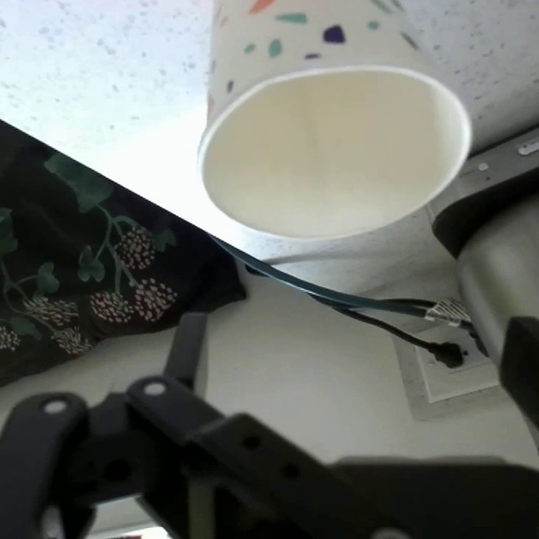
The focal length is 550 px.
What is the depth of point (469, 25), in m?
0.261
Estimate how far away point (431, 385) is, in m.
0.567
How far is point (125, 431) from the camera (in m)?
0.111
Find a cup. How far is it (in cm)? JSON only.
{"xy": [337, 139], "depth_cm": 20.9}
